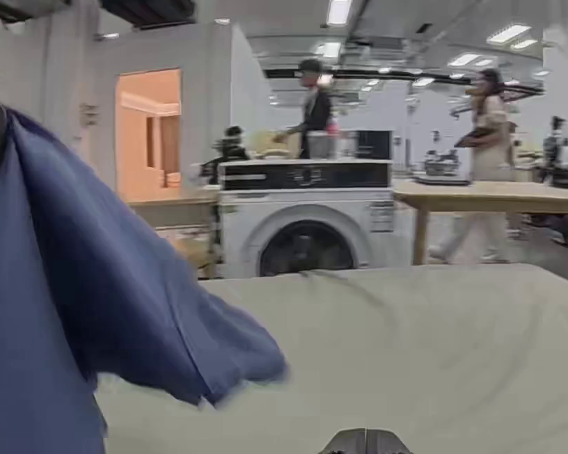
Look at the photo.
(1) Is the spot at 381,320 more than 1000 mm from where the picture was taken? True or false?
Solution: False.
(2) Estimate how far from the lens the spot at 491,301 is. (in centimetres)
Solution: 69.6 cm or so.
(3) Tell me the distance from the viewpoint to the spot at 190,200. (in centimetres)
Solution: That's 140.5 cm.
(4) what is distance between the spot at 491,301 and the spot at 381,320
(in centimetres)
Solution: 24.6 cm
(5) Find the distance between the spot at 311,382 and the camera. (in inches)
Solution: I'd say 18.8 in.
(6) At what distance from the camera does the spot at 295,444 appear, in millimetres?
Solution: 363 mm or so.
